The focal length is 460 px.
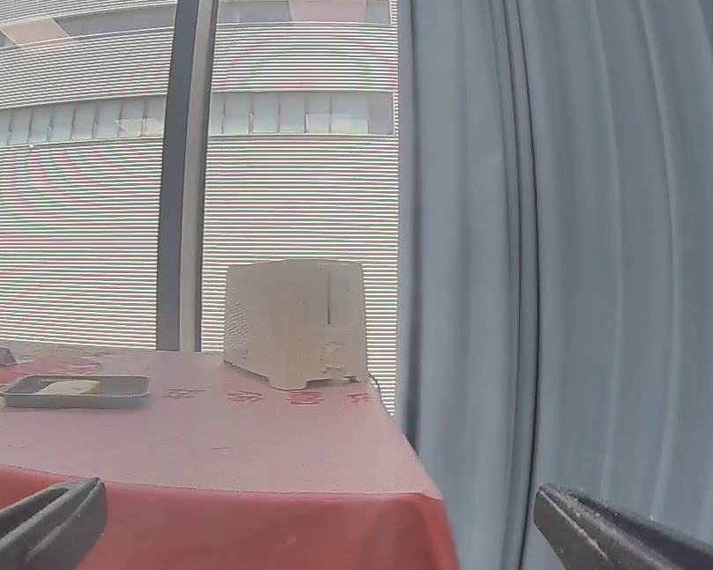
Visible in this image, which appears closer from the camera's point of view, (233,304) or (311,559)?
(311,559)

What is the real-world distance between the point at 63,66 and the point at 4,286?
70.8 centimetres

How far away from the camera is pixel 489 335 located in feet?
3.114

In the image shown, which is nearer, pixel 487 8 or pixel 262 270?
pixel 262 270

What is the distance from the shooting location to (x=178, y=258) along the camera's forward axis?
1098 millimetres

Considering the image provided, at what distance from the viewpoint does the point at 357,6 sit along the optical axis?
3.880 ft

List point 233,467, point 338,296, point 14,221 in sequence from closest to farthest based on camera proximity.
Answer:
point 233,467, point 338,296, point 14,221

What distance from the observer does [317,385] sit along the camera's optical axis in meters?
0.578

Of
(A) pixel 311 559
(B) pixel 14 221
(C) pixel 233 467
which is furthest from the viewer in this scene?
(B) pixel 14 221

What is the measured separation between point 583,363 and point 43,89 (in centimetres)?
170.7

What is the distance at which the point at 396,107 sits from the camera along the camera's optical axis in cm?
108.1

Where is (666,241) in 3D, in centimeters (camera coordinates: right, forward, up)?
(79.8, 106.0, 10.4)

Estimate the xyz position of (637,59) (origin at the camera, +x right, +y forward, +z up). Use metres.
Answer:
(0.770, 1.059, 0.599)

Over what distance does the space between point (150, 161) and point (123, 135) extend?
0.401 ft

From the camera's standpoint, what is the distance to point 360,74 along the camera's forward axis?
118.2cm

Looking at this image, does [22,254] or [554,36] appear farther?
[22,254]

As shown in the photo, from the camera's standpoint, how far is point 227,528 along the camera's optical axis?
251mm

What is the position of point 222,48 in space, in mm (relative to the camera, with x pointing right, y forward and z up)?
(-371, 1167, 665)

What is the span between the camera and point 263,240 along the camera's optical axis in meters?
1.174

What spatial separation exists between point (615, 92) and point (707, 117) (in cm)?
30.8

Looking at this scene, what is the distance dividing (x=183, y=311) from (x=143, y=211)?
1.042 ft

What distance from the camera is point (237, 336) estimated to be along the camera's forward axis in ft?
2.184

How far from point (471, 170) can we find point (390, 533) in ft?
2.746
